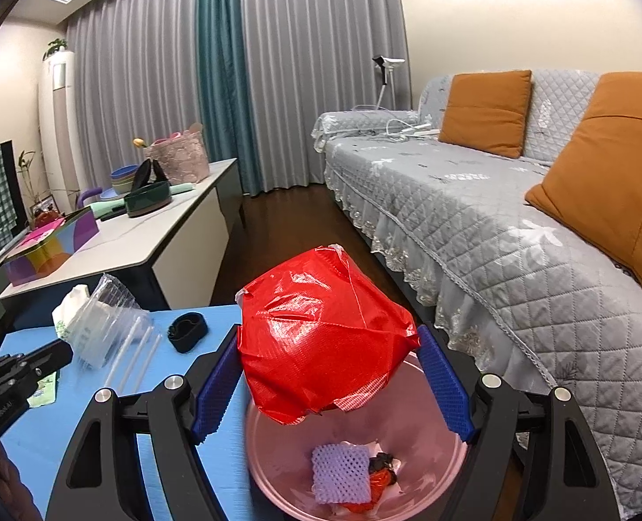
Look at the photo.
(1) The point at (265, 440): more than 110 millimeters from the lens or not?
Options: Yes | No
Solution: Yes
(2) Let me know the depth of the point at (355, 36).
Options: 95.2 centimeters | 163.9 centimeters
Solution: 163.9 centimeters
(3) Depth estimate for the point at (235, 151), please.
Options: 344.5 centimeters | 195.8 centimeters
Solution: 195.8 centimeters
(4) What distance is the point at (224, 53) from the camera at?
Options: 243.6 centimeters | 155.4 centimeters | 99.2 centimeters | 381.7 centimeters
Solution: 155.4 centimeters
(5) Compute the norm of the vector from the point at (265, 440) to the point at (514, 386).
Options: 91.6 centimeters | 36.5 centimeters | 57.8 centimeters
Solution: 36.5 centimeters
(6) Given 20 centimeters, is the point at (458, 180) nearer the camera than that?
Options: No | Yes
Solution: No
